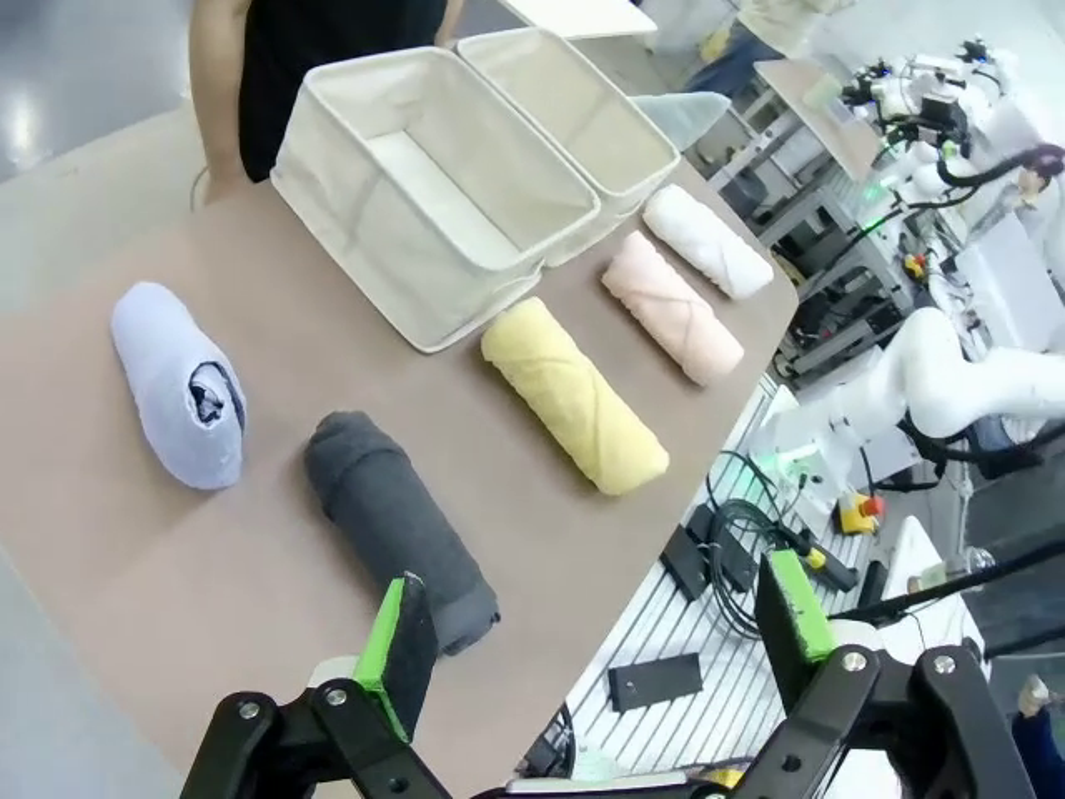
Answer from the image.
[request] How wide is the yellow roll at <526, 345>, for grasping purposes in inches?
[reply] 3 in
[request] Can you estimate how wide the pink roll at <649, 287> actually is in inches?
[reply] 3 in
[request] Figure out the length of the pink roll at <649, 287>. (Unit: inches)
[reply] 8 in
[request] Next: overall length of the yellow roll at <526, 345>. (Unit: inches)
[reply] 8 in
